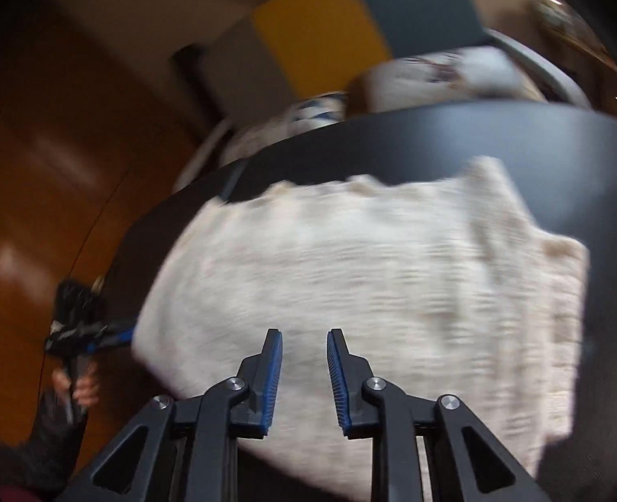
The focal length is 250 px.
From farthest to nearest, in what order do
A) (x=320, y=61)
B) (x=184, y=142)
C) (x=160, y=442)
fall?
(x=184, y=142), (x=320, y=61), (x=160, y=442)

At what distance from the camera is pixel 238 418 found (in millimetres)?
60

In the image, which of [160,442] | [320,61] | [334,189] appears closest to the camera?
[160,442]

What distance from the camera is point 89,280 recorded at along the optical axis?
87.3 centimetres

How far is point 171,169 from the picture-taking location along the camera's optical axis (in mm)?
1190

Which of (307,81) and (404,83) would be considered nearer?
(404,83)

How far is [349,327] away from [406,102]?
596mm

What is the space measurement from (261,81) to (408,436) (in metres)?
1.026

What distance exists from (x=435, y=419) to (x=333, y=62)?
0.924m

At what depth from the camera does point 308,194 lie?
276 millimetres

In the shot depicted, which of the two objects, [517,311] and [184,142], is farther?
[184,142]

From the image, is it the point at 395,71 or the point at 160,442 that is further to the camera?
the point at 395,71

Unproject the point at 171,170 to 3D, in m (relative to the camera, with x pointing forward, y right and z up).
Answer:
(1.190, -0.751, 0.459)

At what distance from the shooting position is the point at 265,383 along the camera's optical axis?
0.075m

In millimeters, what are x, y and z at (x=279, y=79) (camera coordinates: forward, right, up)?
(759, -100, 628)

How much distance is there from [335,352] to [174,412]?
0.216 ft

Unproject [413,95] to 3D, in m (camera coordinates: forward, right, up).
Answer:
(0.500, 0.261, 0.392)

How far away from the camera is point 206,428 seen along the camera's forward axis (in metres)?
0.051

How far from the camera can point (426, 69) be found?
0.462 metres

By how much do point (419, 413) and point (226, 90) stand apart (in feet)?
3.682

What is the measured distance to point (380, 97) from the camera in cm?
55.5

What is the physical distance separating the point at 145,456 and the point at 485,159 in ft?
0.942

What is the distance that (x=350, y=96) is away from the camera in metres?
0.735
